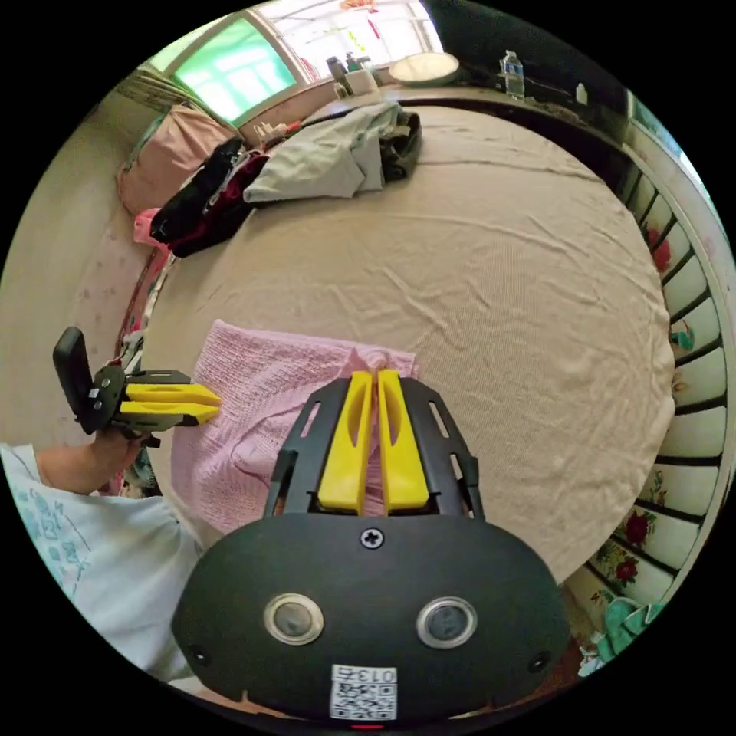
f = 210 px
Who's farther from the camera here, pixel column 265, row 204 or pixel column 507, row 500?
pixel column 265, row 204
Who's farther from the camera here, pixel column 477, row 272 or pixel column 358, row 202?
pixel column 358, row 202
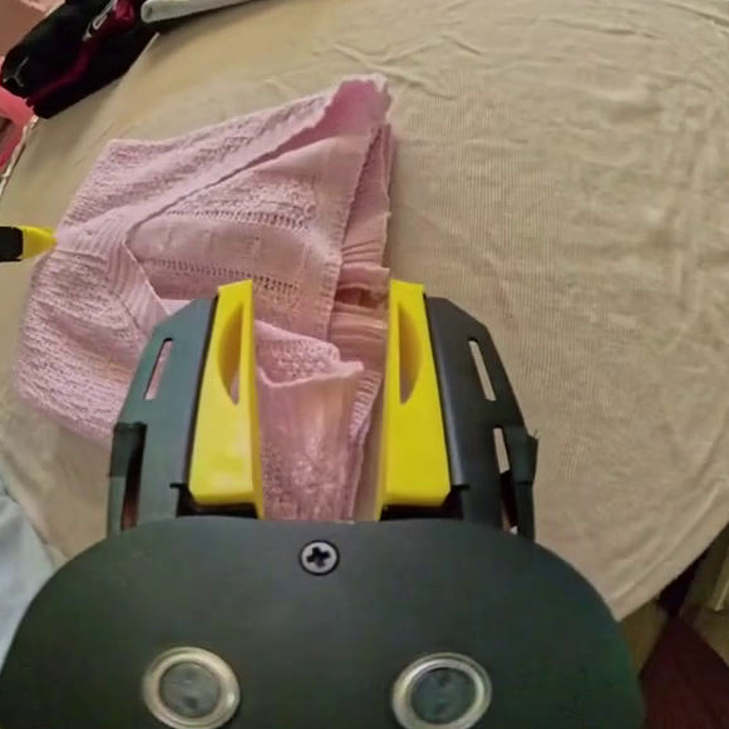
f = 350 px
Who's farther from the camera here, pixel column 398, row 118 or pixel column 589, row 316?
pixel column 398, row 118
Who's farther from the camera here, pixel column 266, row 98 or pixel column 427, row 408?
pixel column 266, row 98
